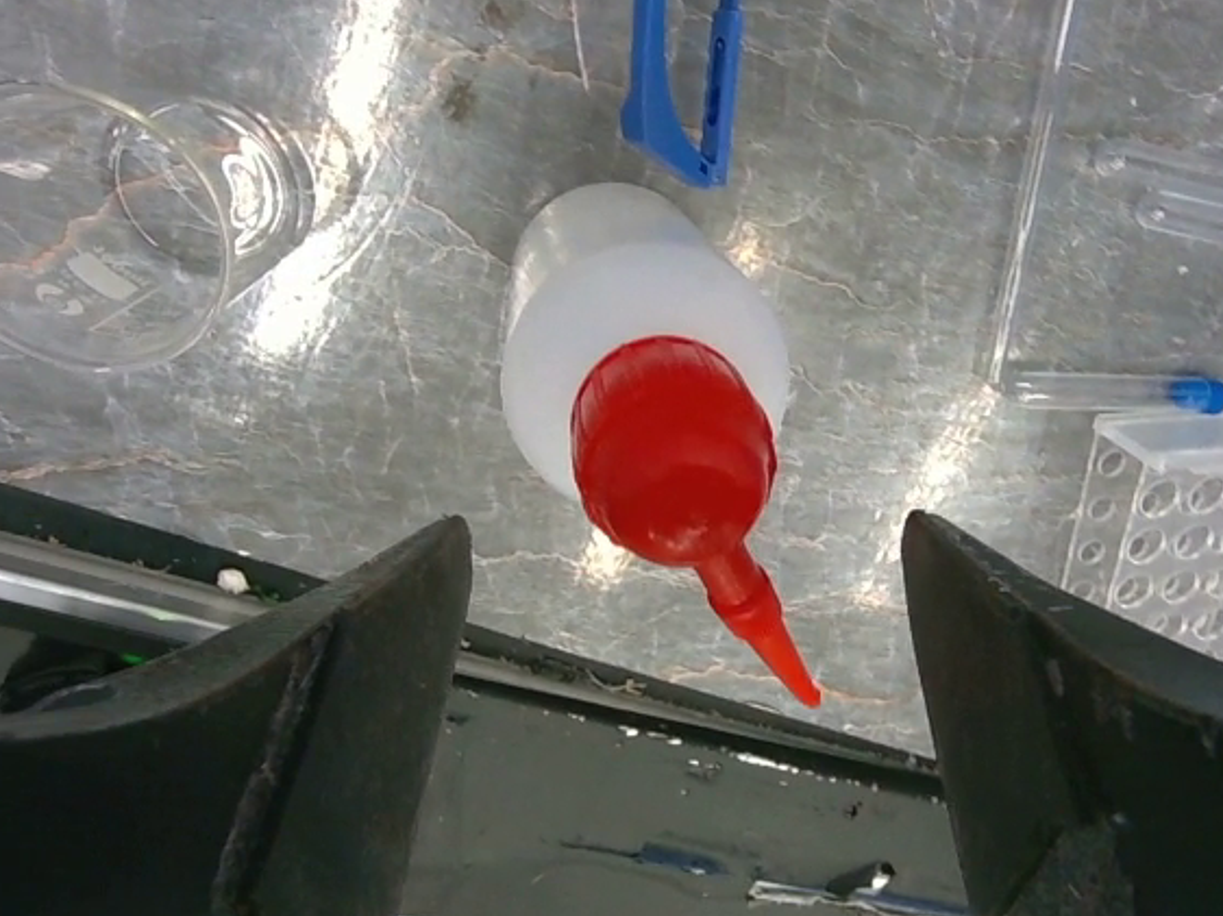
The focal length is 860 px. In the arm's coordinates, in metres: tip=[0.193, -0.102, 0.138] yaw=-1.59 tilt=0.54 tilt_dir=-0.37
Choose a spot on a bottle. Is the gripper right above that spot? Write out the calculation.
Bottle: pixel (645, 353)
Where the gripper would land: (683, 540)
Error right in the image ~ -0.005 m
Error up in the image ~ 0.032 m
Image right, in the arm's axes = (cos(yaw), sin(yaw)) = (cos(-1.59), sin(-1.59)) = (-0.019, -1.000)
Image up, in the arm's axes = (-sin(yaw), cos(yaw)) = (1.000, -0.019)
Move = error right * image right + error up * image up = -0.005 * (-0.019, -1.000) + 0.032 * (1.000, -0.019) = (0.032, 0.004) m
New position = tip + move = (0.193, -0.102) + (0.032, 0.004) = (0.225, -0.098) m
Distance to move = sqrt(0.032**2 + 0.004**2) = 0.032 m
Lined up (within 0.02 m)? 0.032 >= 0.02, so no
